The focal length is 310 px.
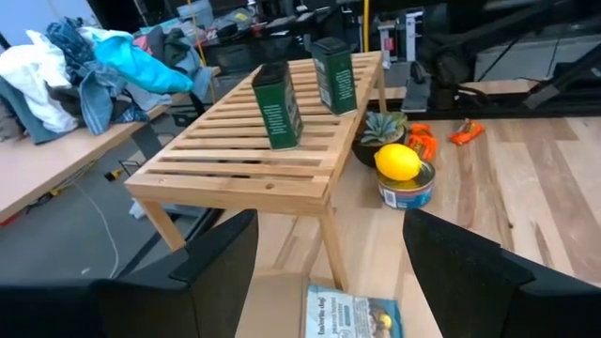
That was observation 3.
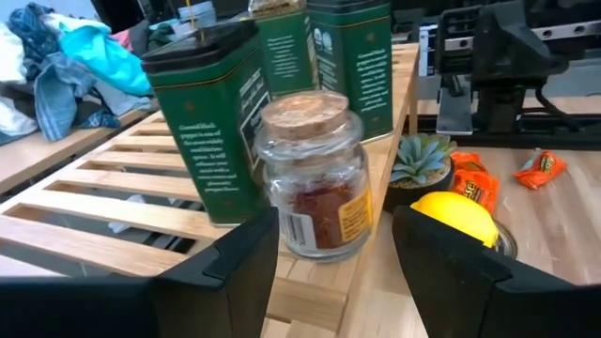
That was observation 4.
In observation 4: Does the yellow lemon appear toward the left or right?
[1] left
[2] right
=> [2] right
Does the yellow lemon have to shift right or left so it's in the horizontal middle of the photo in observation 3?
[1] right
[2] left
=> [2] left
